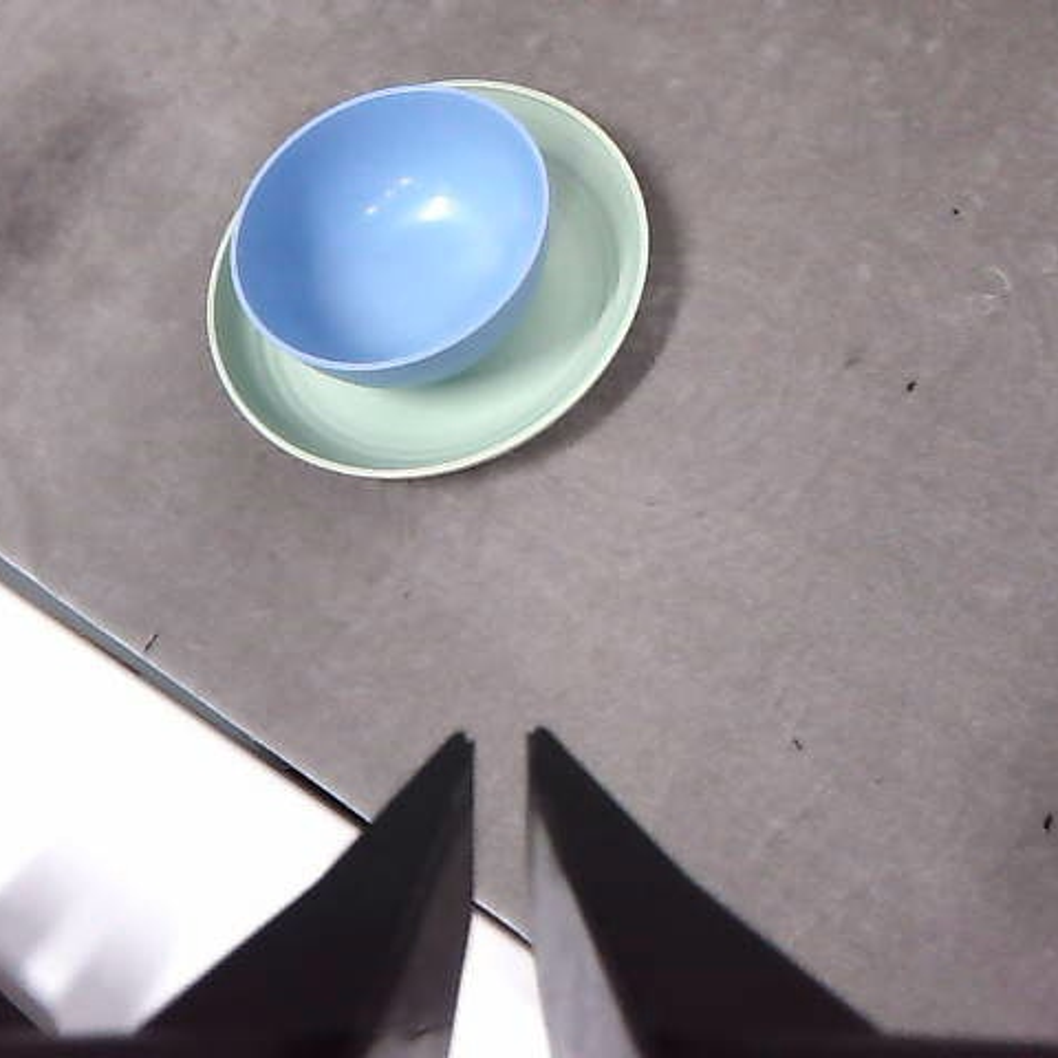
> Can you estimate how wide the blue bowl actually is? Answer in centimetres. Reply in plain English.
The physical width of the blue bowl comes out to 13.1 centimetres.
> How far is the green plate seen at <441, 428> away from the blue bowl seen at <393, 225>? Answer in centimetres. Reply in plain English.
The 3D distance between the green plate seen at <441, 428> and the blue bowl seen at <393, 225> comes to 10.4 centimetres.
